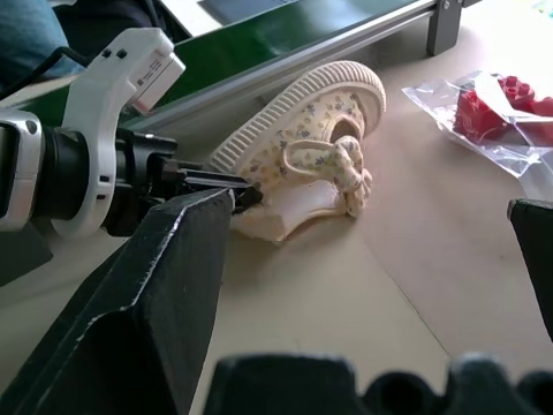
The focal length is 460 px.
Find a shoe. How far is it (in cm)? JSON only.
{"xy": [297, 150], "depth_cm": 31.2}
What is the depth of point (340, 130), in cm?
33.9
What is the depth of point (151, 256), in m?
0.06
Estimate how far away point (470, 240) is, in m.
0.32
